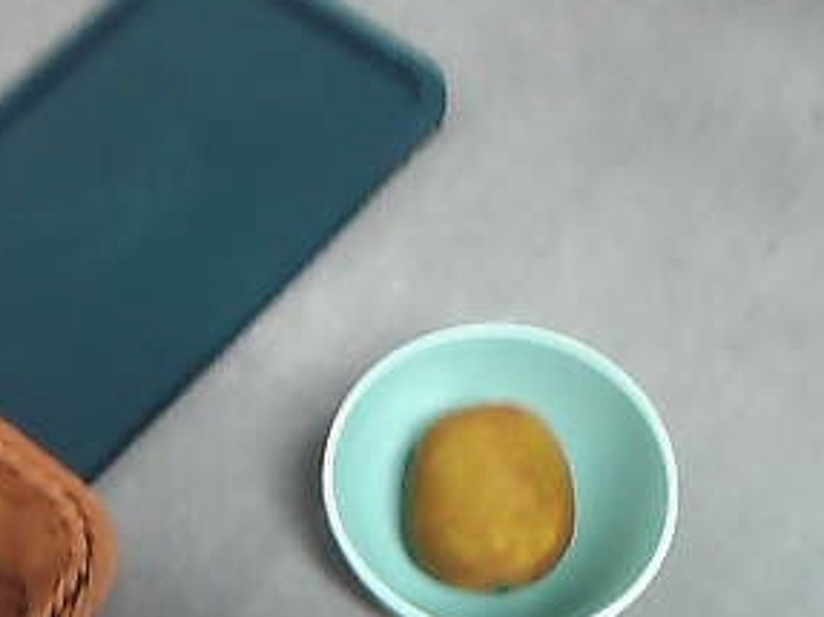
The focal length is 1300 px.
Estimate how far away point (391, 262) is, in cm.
55.3
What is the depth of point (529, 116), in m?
0.582
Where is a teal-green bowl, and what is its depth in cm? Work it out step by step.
Pixel: (495, 363)
Edge pixels: (322, 486), (676, 486)
Apparent size = 676 − 322 = 354 px
Real size ≈ 12.3 cm
Distance = focal length × real size / apparent size = 1300 × 12.3 / 354 = 45.2 cm
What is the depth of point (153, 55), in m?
0.602
